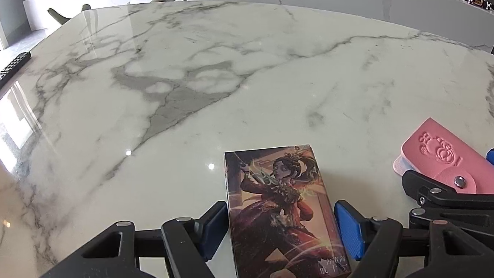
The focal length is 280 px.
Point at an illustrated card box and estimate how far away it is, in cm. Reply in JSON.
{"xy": [285, 234], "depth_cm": 12.9}
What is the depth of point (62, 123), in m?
0.212
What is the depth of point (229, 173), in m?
0.153
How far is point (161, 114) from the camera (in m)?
0.225
